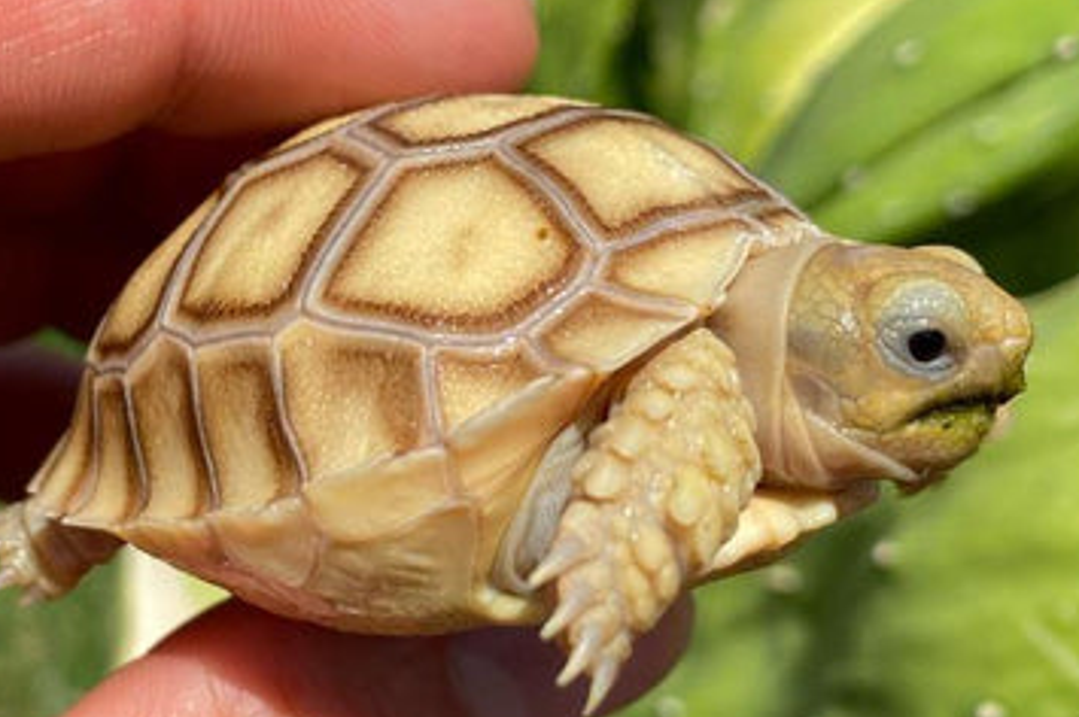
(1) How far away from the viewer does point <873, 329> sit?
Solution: 6.2 inches
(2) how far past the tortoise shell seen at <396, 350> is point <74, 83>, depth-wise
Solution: 1.3 inches
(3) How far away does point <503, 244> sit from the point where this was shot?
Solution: 6.4 inches
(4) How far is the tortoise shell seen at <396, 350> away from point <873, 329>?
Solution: 1.1 inches
